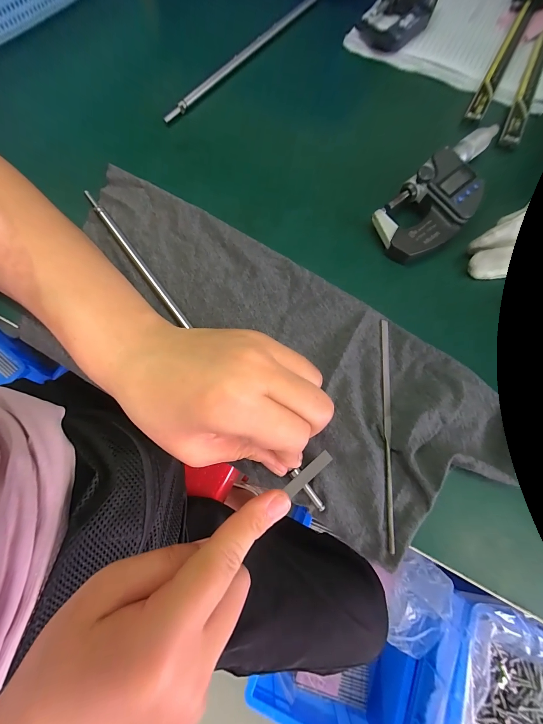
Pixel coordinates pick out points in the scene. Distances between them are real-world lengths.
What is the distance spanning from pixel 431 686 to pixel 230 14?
3.741 ft

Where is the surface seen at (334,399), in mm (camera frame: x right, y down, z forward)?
(40, 24, 175)

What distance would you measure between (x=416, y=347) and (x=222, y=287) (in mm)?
142

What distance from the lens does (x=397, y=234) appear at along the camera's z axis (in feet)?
0.680

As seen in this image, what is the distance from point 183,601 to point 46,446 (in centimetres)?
22.4

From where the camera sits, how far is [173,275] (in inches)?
8.02

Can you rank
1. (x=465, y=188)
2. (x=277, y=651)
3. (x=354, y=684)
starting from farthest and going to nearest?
(x=354, y=684)
(x=277, y=651)
(x=465, y=188)

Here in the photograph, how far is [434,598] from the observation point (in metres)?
0.476

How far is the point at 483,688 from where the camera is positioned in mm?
517

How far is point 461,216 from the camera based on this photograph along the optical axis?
8.09 inches

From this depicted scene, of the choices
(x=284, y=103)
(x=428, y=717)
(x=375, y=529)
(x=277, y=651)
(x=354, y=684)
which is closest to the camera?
(x=375, y=529)

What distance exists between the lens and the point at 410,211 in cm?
22.8

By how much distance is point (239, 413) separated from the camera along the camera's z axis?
0.113 meters

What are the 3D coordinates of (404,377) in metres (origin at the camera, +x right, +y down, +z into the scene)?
(0.089, 0.011, 0.184)

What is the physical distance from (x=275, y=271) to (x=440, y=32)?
35.3 centimetres

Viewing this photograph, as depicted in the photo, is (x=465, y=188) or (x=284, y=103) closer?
(x=465, y=188)

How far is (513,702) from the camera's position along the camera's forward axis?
51.2 cm

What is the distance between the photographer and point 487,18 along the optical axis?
1.004ft

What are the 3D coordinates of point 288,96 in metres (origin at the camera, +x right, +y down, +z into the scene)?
(0.021, -0.339, 0.351)

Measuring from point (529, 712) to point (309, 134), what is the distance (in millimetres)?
1070

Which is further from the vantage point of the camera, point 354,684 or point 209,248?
point 354,684

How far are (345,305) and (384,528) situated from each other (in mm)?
139

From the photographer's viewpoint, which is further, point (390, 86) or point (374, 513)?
point (390, 86)
